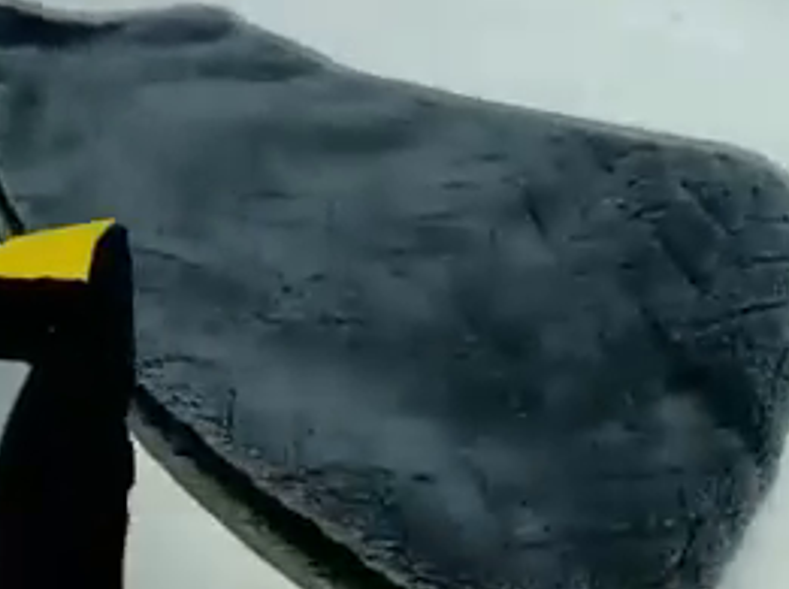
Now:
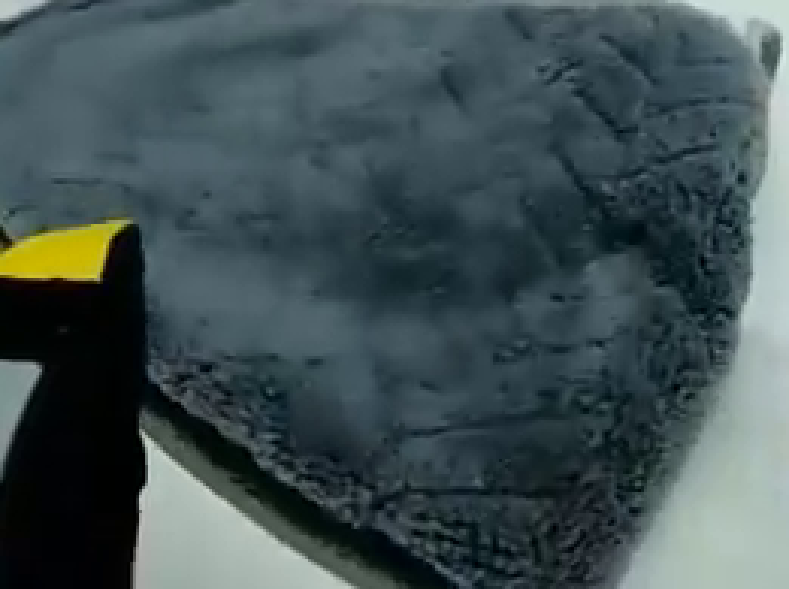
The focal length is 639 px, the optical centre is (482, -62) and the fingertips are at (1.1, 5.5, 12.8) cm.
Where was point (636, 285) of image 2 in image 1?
[701, 424]
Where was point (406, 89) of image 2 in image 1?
[486, 205]
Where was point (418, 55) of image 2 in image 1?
[498, 171]
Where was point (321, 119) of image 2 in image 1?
[401, 223]
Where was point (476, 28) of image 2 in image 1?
[555, 151]
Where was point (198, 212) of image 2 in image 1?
[278, 306]
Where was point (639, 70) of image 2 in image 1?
[717, 222]
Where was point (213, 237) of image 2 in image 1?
[297, 334]
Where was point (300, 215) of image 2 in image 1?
[386, 324]
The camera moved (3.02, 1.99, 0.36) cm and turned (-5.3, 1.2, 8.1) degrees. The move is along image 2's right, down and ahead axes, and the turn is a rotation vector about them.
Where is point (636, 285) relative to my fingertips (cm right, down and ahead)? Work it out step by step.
In image 1: (701, 424)
Lens distortion: too large to triangulate
Estimated depth ≈ 11.2 cm
Right of the camera ≈ 3.1 cm
Down from the camera ≈ 7.0 cm
Offset = (right, down, depth) − fingertips = (3.1, 7.0, 11.2) − (1.1, 5.5, 12.8) = (2.0, 1.5, -1.6) cm
Between the fingers? maybe
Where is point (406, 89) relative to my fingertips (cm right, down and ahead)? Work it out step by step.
In image 1: (486, 205)
Lens distortion: significant, but it mostly cancels in the depth
Corrected for the turn = (486, 205) rotated by (5.3, -1.2, -8.1) degrees = (505, 136)
Disparity in x = 505 − 406 = 99 px
Pixels from centre = 505 − 482 = 23 px
Depth = (focal length × move right − pixels from centre × move ahead) ÷ disparity = (639 × 3.02 − 23 × 0.36) ÷ 99 = (1929.78 − 8.28) ÷ 99 = 1921.5 ÷ 99 = 19.4 cm
Right of the camera = (x − centre x) × depth ÷ focal length = (406 − 482) × 19.4 ÷ 639 = -2.3 cm
Down from the camera = (y − centre y) × depth ÷ focal length = (89 − (-62)) × 19.4 ÷ 639 = 4.6 cm
Offset = (right, down, depth) − fingertips = (-2.3, 4.6, 19.4) − (1.1, 5.5, 12.8) = (-3.4, -0.9, 6.6) cm
Between the fingers? no
